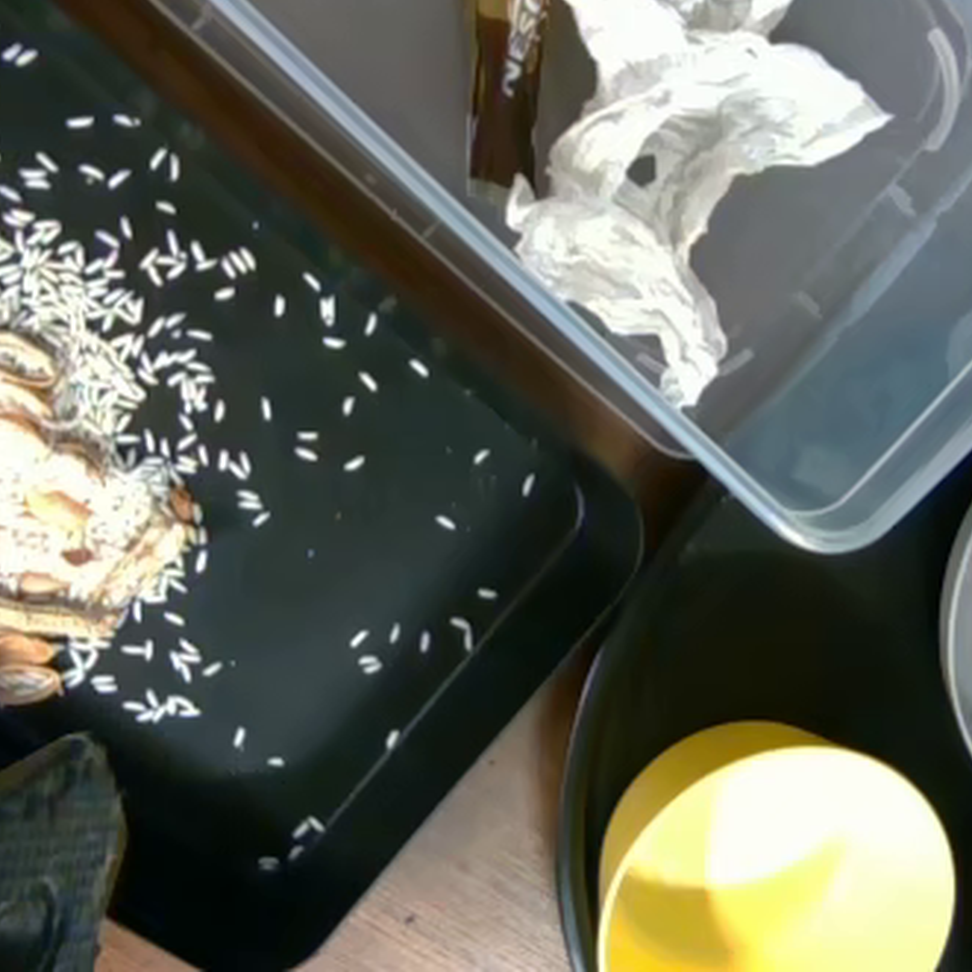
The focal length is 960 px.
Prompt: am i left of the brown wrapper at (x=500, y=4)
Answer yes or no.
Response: No.

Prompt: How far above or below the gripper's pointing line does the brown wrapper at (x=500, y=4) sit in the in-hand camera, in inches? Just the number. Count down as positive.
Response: -3

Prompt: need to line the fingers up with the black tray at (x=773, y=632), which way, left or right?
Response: right

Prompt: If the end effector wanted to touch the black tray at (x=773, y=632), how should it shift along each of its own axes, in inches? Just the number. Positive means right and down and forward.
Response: 3, 5, 8

